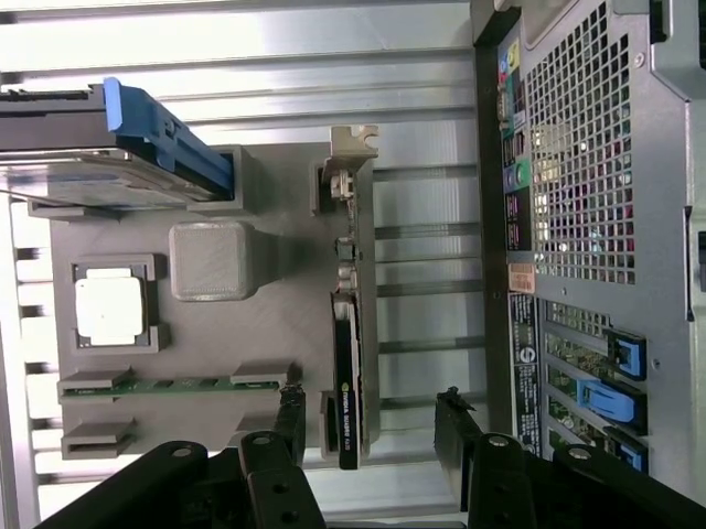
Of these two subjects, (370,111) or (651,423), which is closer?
(651,423)

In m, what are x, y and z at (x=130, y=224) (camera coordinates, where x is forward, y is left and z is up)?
(0.287, 0.147, 0.030)

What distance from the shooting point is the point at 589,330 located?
0.637 feet

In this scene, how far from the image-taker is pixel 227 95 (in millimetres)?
295

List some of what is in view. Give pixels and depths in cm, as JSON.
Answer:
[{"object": "grey plastic holder", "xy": [277, 308], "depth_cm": 29.6}]

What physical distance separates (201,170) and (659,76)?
0.19m

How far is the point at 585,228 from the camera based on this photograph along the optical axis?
19.1 cm

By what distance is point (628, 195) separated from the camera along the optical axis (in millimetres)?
158

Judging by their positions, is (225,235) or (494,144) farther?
(494,144)

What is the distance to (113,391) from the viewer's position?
27.0cm

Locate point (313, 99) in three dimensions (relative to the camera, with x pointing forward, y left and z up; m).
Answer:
(0.295, 0.026, 0.116)

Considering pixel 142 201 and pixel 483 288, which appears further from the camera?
pixel 483 288

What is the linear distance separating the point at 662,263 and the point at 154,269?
0.885 ft

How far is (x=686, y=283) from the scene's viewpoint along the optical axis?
0.437 ft

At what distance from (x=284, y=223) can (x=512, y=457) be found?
0.742ft

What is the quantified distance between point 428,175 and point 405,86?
0.206ft

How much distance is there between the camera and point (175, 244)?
153 millimetres

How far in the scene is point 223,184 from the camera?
24.3cm
